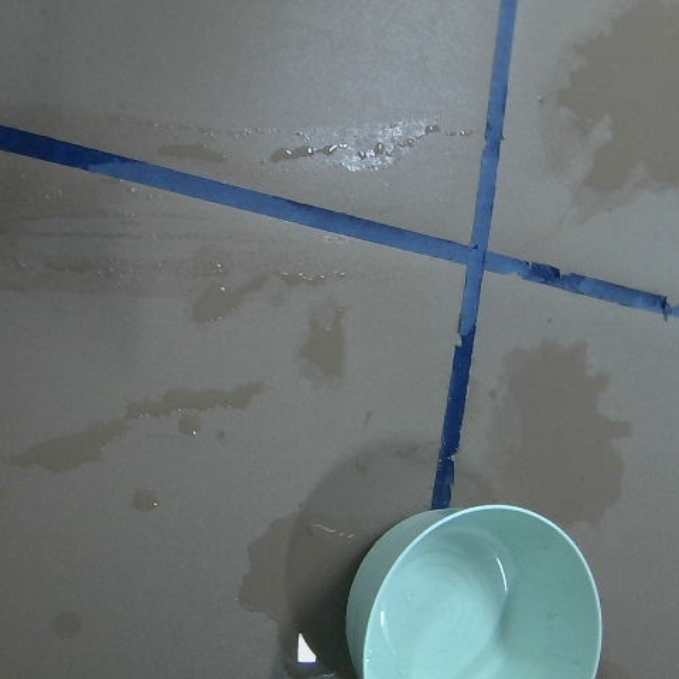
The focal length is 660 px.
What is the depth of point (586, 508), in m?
0.351
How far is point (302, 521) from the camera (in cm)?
30.5
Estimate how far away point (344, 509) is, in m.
0.312
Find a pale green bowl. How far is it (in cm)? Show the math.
Position in the image: (480, 593)
Edge pixels: (351, 592), (596, 592)
Apparent size = 596 - 351 = 245 px
Actual size ≈ 11.1 cm
Distance from the camera = focal length × actual size / apparent size = 660 × 11.1 / 245 = 29.9 cm
